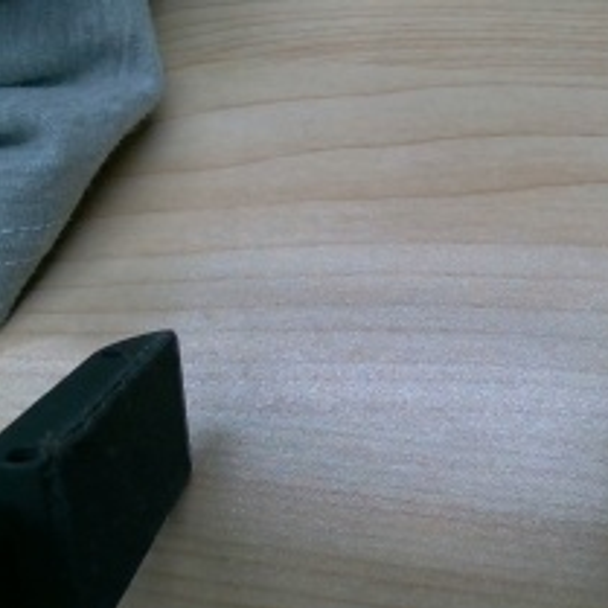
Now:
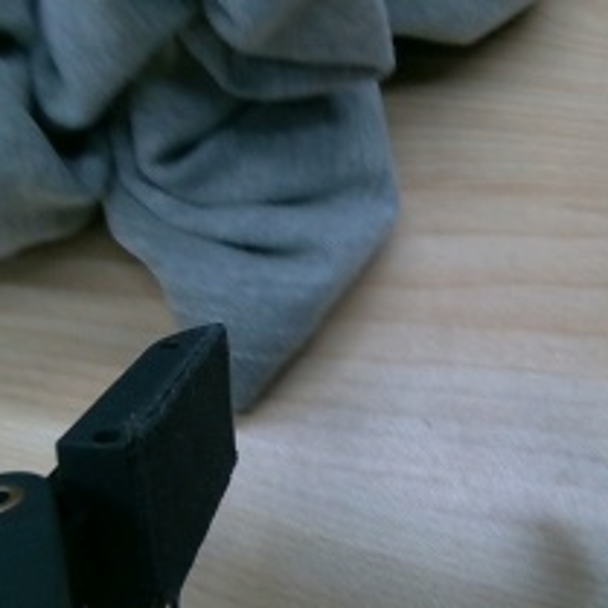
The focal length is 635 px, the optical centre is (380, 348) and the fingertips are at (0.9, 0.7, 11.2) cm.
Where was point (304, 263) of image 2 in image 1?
[28, 148]
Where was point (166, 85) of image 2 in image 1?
out of view
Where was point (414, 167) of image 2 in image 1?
[197, 38]
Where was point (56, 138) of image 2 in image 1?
out of view
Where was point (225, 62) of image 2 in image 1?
out of view
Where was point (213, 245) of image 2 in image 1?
out of view
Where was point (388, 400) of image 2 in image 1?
[162, 296]
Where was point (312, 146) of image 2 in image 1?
[39, 13]
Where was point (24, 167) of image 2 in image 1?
out of view
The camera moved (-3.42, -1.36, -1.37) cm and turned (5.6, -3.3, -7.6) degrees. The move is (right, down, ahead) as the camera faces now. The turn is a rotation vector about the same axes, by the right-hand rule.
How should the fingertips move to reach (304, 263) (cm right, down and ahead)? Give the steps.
Match in image 1: (28, 148)
Lens distortion: small
Without the rotation = (28, 148) rotated by (-5.6, 3.3, 7.6) degrees = (107, 179)
Parallax in x = 107 - 304 = -197 px
Pixels from centre = 107 - 380 = -273 px
Depth = (focal length * move right - pixels from centre * move ahead) / parallax = (635 * (-3.42) - (-273) * (-1.37)) / (-197) = (-2171.7 - 374.01) / (-197) = -2545.71 / (-197) = 12.9 cm
Right of the camera = (x - centre x) * depth / focal length = (304 - 380) * 12.9 / 635 = -1.5 cm
Down from the camera = (y - centre y) * depth / focal length = (263 - 348) * 12.9 / 635 = -1.7 cm
From the fingertips = (right, down, depth) - fingertips = (-1.5, -1.7, 12.9) - (0.9, 0.7, 11.2) = (-2.4, -2.4, 1.7) cm
Would closing now pinch that exact spot? no
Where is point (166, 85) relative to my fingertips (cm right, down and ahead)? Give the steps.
Match in image 1: out of view, so can't triangulate
Depth: about 13.6 cm
Right of the camera = (x - centre x) * depth / focal length = (166 - 380) * 13.6 / 635 = -4.6 cm
Down from the camera = (y - centre y) * depth / focal length = (85 - 348) * 13.6 / 635 = -5.6 cm
From the fingertips = (right, down, depth) - fingertips = (-4.6, -5.6, 13.6) - (0.9, 0.7, 11.2) = (-5.5, -6.3, 2.4) cm
Would closing now pinch that exact spot? no
